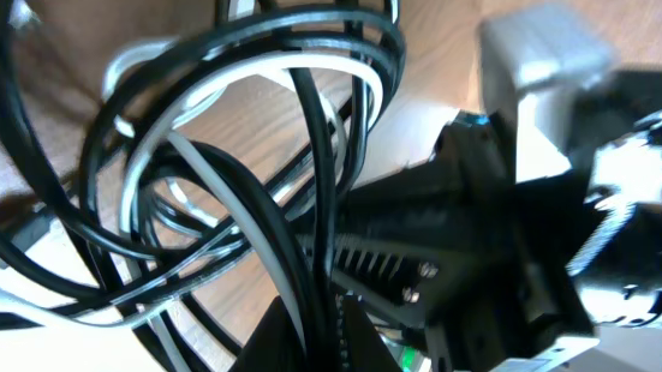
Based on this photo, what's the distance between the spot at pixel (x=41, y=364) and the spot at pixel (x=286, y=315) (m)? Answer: 0.152 m
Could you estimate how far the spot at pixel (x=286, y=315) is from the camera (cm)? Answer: 8.3 cm
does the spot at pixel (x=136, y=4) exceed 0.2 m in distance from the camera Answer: nope
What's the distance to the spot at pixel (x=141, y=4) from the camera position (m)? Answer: 0.157 m
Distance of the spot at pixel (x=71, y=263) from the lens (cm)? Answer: 16.8 cm
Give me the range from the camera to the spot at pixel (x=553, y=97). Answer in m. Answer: 0.095 m
